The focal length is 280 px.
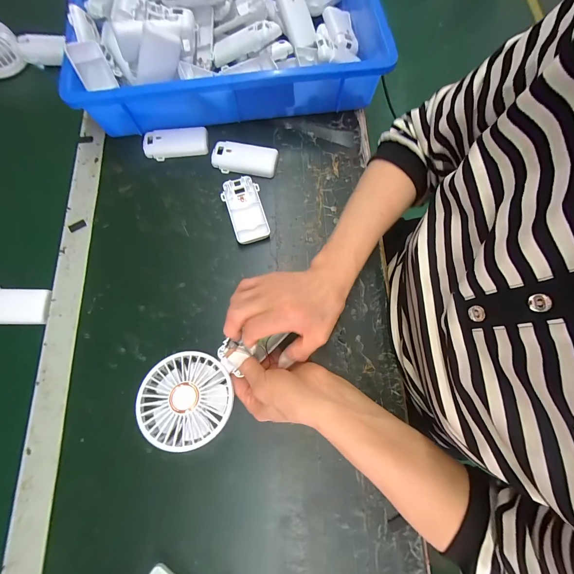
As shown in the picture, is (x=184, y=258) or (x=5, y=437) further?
(x=5, y=437)

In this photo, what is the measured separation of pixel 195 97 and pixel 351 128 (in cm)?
22.7

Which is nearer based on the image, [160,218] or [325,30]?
[160,218]

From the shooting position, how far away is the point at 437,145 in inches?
10.69

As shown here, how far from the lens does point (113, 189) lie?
1.324 ft

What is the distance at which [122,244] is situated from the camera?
378mm

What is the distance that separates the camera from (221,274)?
14.53 inches

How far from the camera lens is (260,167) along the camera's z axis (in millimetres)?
408

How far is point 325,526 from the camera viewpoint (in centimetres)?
29.3

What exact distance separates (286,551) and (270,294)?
27.1 cm

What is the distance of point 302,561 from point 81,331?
0.360 m

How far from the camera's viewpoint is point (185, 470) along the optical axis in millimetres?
303

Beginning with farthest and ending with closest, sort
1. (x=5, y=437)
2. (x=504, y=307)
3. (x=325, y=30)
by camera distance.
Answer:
1. (x=5, y=437)
2. (x=325, y=30)
3. (x=504, y=307)

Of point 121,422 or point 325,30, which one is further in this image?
point 325,30

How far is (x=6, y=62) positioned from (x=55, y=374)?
56.2cm

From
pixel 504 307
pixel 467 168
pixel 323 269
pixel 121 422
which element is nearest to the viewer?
pixel 504 307

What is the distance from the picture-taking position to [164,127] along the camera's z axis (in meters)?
0.411

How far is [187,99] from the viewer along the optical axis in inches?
14.48

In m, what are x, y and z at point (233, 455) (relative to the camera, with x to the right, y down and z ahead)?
(-0.060, 0.186, 0.307)

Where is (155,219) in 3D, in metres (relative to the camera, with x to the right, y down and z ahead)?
(-0.184, -0.095, 0.389)

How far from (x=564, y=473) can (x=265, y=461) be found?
250mm

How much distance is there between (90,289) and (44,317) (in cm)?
6.8

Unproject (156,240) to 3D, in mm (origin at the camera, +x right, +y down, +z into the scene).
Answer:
(-179, -64, 380)
